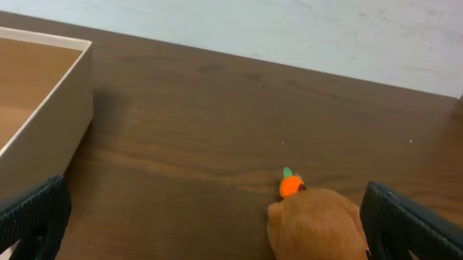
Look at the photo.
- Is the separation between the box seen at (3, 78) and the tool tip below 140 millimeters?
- no
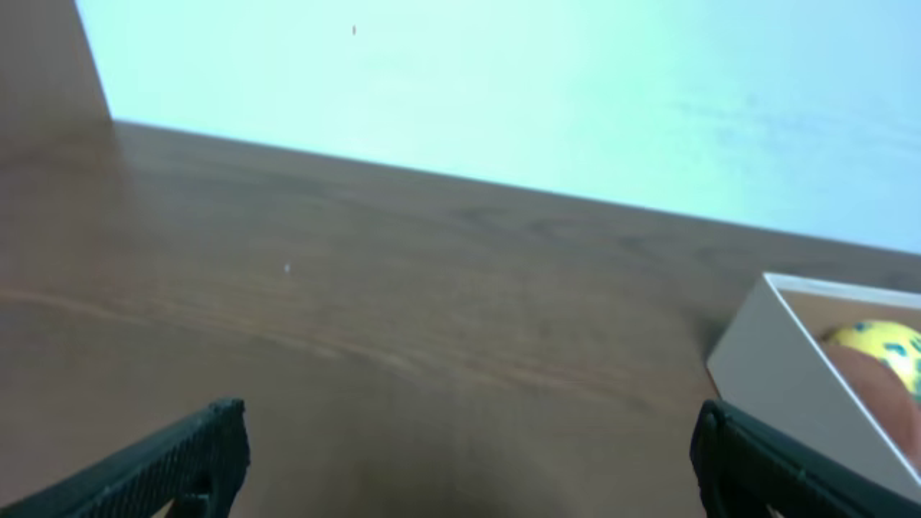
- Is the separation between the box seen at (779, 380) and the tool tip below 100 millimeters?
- no
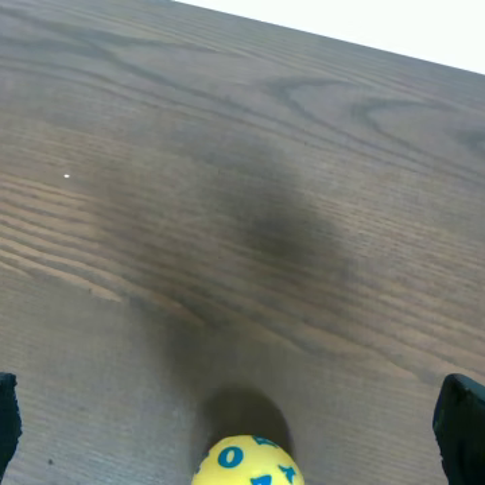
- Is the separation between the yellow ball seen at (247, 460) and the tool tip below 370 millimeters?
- yes
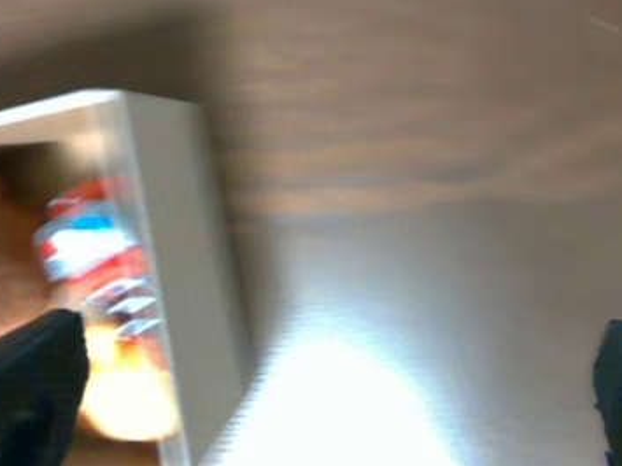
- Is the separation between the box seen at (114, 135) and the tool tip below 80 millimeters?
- no
